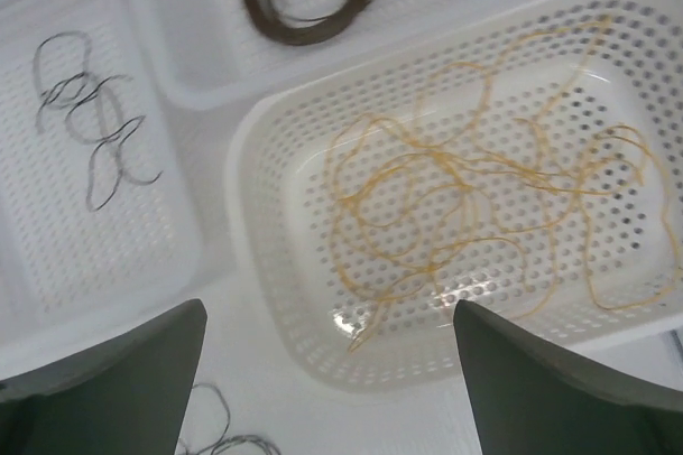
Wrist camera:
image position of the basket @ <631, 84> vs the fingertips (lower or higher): Higher.
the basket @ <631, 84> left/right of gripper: Right.
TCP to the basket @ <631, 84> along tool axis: 255 millimeters.
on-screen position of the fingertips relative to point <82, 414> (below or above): Above.
